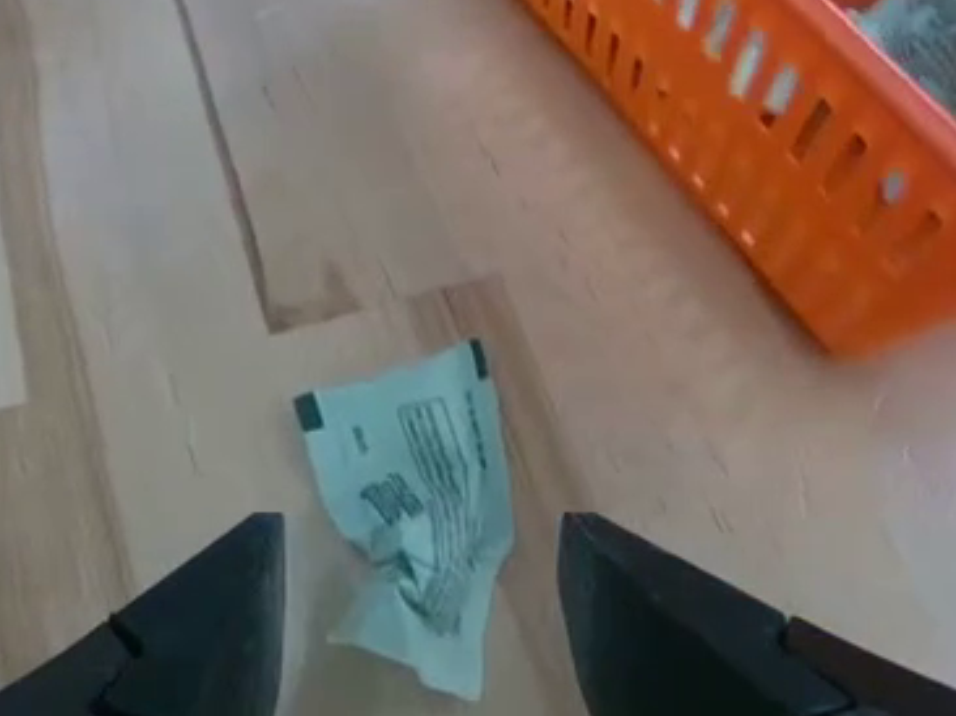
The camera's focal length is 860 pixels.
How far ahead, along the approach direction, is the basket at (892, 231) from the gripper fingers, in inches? 0.9 inches
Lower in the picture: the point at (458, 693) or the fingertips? the point at (458, 693)
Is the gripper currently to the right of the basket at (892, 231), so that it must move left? nope
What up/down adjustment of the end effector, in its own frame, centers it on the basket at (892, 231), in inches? up: 1.5 inches
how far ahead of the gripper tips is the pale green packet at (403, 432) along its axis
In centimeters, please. 3.4 centimeters
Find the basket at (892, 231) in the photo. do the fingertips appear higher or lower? lower
